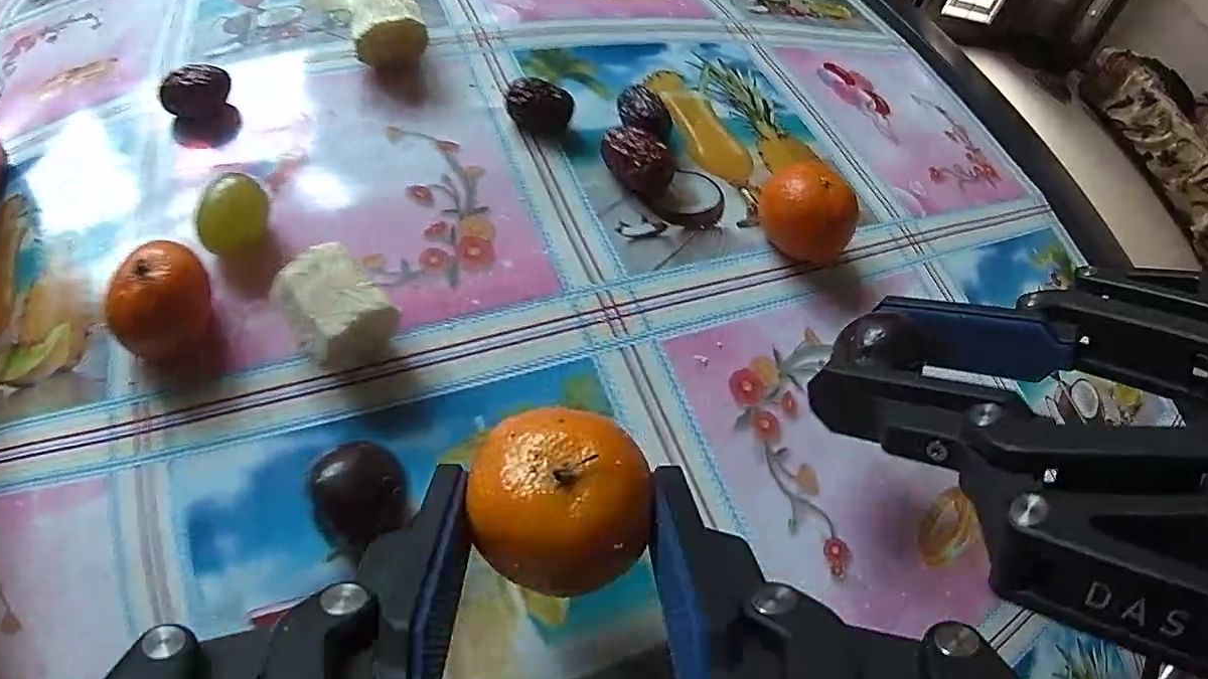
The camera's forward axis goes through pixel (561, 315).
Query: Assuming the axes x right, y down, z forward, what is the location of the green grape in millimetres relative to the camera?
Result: (-97, -33, 164)
